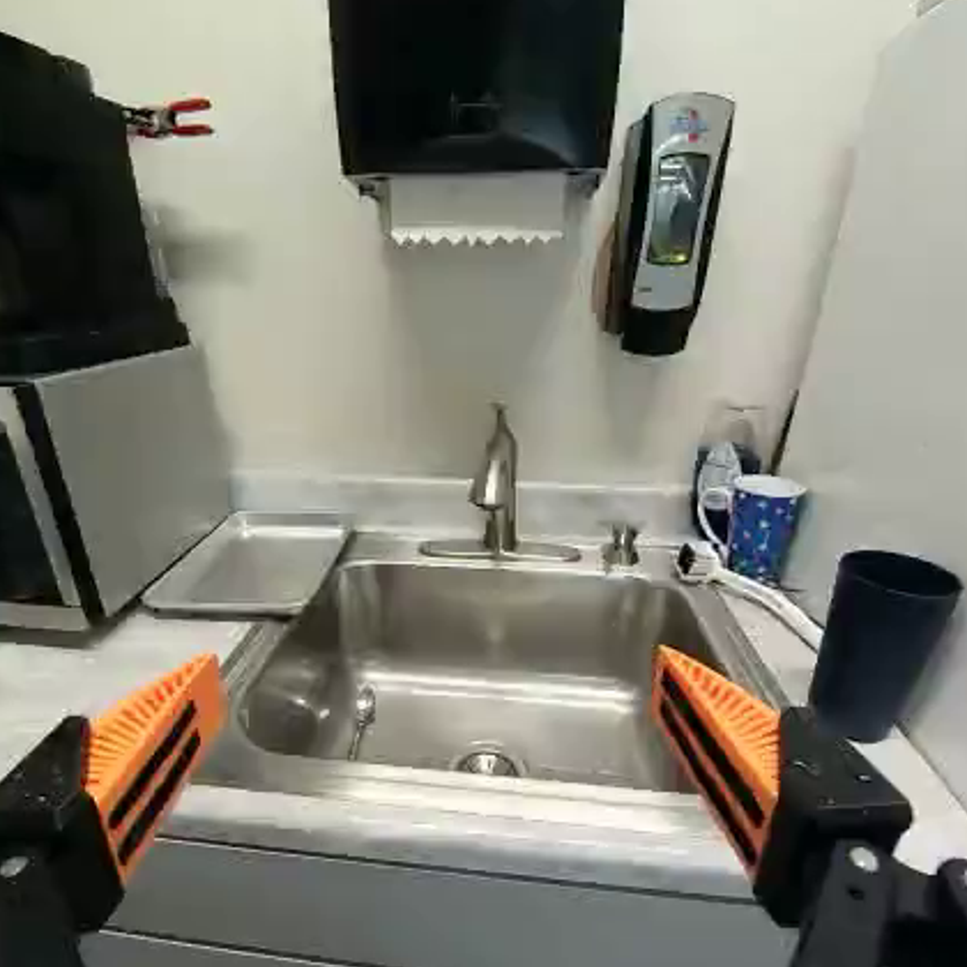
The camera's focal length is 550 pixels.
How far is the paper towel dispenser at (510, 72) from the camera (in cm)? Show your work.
Physical size ≈ 28.6 cm
Opposite edges: (334, 72), (618, 72)
Size in pixels = 618 - 334 = 284 px
Depth = focal length × physical size / size in pixels = 550 × 28.6 / 284 = 55.4 cm
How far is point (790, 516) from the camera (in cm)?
73.8
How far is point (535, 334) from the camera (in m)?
0.85
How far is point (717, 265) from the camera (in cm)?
77.2
